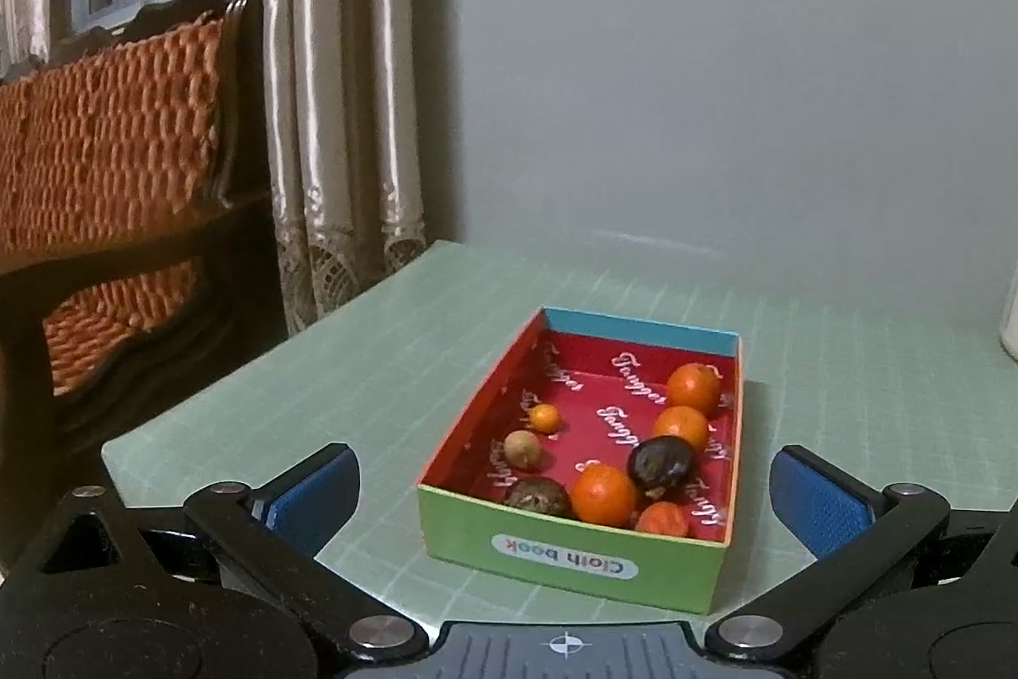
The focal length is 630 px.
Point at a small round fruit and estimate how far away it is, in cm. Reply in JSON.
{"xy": [601, 494], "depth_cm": 35.2}
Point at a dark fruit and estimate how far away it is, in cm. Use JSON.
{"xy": [662, 463], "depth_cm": 38.2}
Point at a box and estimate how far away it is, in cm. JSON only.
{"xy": [601, 368], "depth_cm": 53.1}
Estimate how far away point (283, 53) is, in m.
0.71
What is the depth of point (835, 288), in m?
0.71
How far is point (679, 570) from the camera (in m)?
0.29
